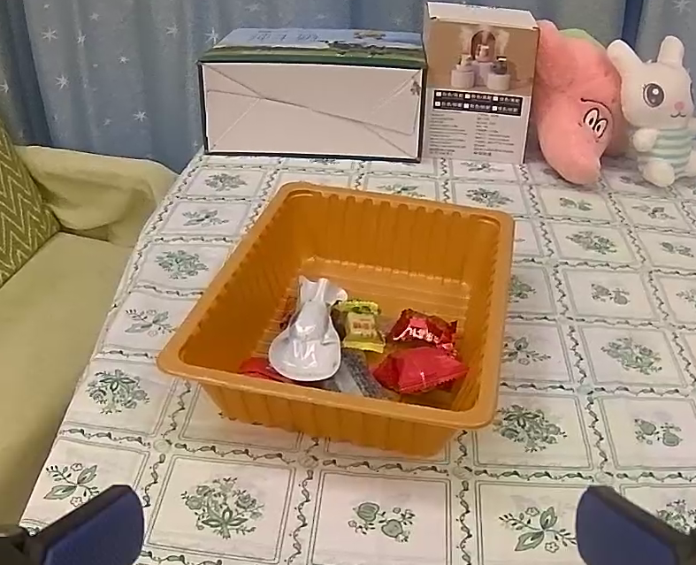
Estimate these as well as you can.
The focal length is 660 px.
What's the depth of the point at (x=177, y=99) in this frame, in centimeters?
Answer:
roughly 128.2 centimeters
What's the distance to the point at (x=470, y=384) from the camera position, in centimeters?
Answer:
roughly 42.2 centimeters
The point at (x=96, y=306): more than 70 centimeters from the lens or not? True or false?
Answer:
true
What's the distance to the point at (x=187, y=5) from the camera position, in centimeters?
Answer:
roughly 114.4 centimeters
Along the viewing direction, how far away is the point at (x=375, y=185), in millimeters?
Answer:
roughly 755 millimeters
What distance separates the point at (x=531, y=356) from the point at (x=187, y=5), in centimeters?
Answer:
roughly 96.8 centimeters
